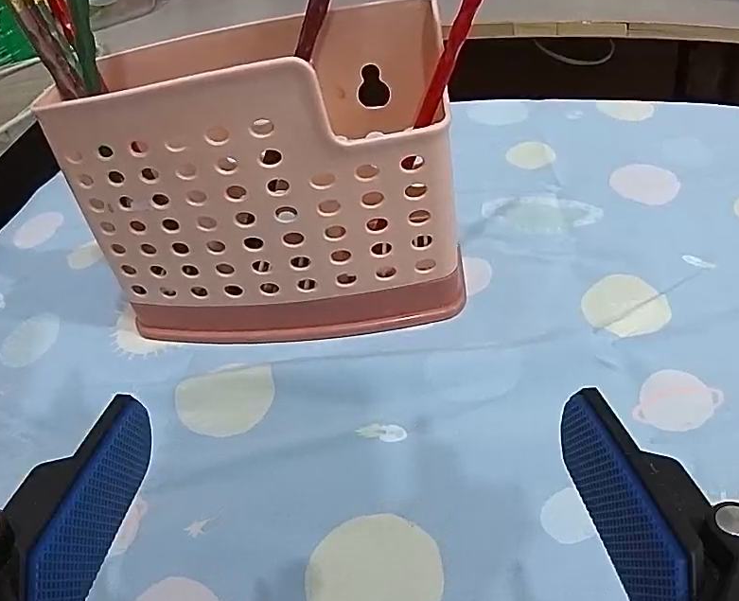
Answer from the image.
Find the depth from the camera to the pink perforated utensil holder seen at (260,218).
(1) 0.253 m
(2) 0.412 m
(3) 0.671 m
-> 1
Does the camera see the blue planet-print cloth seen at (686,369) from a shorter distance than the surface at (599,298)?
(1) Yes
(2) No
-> 1
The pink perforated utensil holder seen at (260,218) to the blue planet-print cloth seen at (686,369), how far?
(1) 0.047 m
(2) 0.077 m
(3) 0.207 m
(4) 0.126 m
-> 3
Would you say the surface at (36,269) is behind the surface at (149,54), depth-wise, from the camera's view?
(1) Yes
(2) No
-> 1
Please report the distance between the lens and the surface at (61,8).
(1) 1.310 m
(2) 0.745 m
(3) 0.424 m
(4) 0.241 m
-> 4
